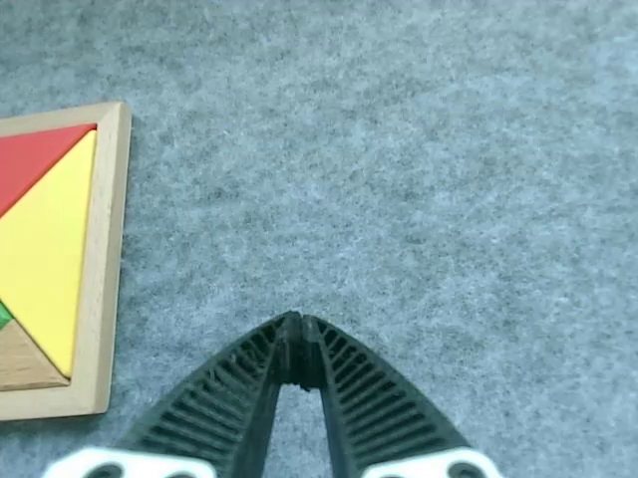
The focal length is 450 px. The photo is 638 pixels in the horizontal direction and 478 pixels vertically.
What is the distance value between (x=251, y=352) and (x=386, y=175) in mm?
86

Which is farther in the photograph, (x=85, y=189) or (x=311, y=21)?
(x=311, y=21)

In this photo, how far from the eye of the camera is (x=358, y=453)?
3.18 inches

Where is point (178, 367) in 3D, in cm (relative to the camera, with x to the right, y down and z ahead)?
(-5.2, 4.5, 15.6)

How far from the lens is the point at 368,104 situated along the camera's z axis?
17.9cm

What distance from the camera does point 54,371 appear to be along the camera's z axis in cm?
15.1

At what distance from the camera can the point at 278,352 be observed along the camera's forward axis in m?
0.112

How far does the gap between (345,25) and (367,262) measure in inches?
4.17

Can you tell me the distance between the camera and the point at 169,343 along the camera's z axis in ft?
0.521

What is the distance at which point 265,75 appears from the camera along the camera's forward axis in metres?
0.190

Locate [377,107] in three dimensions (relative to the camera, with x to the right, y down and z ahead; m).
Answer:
(0.018, -0.052, 0.178)

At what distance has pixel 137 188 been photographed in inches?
7.12

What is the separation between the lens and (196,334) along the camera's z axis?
15.9 centimetres

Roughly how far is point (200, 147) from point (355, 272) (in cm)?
8.2

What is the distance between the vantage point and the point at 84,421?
0.505 feet

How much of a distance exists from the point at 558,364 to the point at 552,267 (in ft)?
0.103

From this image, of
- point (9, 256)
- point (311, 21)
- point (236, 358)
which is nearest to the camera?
point (236, 358)

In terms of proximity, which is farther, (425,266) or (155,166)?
(155,166)

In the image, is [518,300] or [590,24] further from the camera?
[590,24]

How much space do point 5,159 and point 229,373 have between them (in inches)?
5.87

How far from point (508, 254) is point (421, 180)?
0.131 ft

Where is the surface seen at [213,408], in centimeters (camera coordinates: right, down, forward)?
(-2.4, 3.4, 9.2)

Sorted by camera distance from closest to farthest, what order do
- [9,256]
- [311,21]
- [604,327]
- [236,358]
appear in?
1. [236,358]
2. [604,327]
3. [9,256]
4. [311,21]
